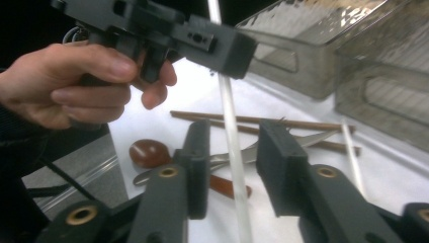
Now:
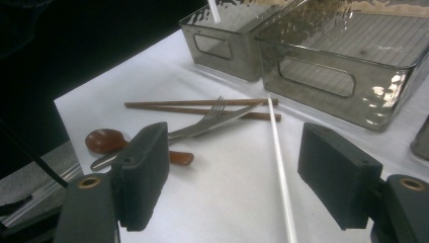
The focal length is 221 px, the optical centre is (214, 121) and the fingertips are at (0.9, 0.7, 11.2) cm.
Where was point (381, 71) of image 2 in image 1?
out of view
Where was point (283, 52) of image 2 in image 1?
[373, 71]
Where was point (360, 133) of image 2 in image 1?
out of view
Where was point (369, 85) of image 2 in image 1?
out of view
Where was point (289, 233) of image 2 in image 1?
out of view
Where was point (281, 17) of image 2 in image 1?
[367, 27]
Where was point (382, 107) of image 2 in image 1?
out of view
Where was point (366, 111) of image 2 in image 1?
out of view
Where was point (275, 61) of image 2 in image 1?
[358, 80]
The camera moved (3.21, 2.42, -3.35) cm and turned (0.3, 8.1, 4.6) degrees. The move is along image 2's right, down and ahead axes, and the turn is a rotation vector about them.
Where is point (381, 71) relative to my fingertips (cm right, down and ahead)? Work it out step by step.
Match in image 1: out of view, so can't triangulate
Depth by eye: about 17.5 cm
Right of the camera: about 13.4 cm
Down from the camera: about -4.0 cm
From the fingertips = (right, down, depth) - fingertips = (13.4, -4.0, 17.5) - (0.9, 0.7, 11.2) = (12.5, -4.7, 6.3) cm
Would closing now pinch that exact spot? no
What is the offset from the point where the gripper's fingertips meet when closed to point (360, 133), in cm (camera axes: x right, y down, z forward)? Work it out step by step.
Match in image 1: out of view, so can't triangulate
Depth by eye: about 22.1 cm
Right of the camera: about 14.8 cm
Down from the camera: about 1.2 cm
From the fingertips = (right, down, depth) - fingertips = (14.8, 1.2, 22.1) - (0.9, 0.7, 11.2) = (13.9, 0.5, 10.9) cm
Would closing now pinch that exact spot? no
